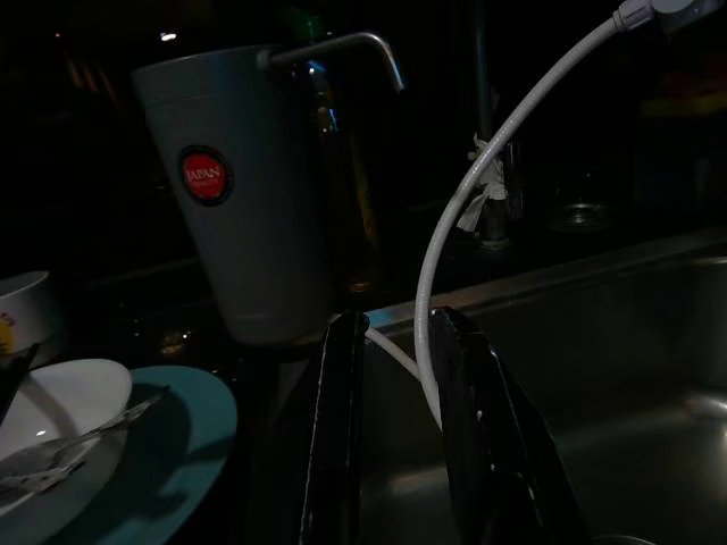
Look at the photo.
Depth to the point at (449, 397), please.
9 centimeters

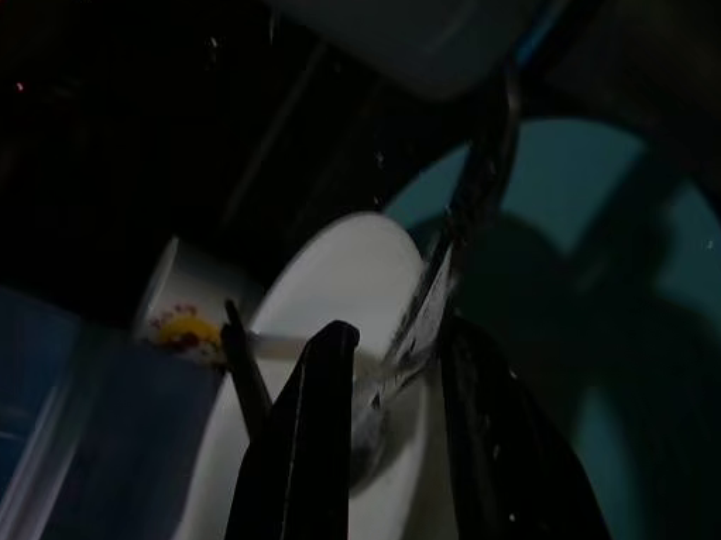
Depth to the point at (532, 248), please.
18 centimeters

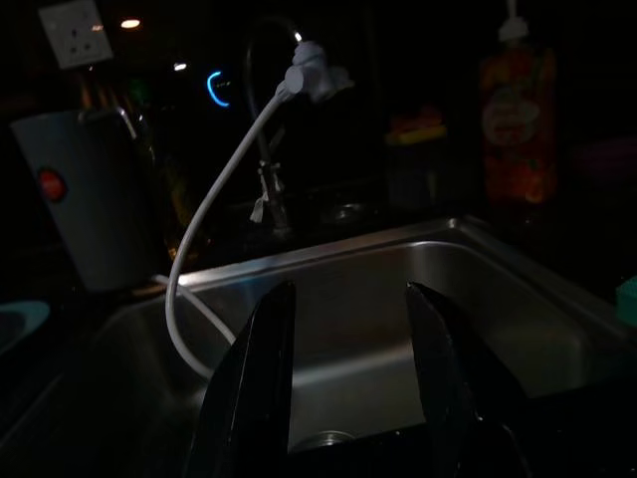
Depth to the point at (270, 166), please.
59 centimeters

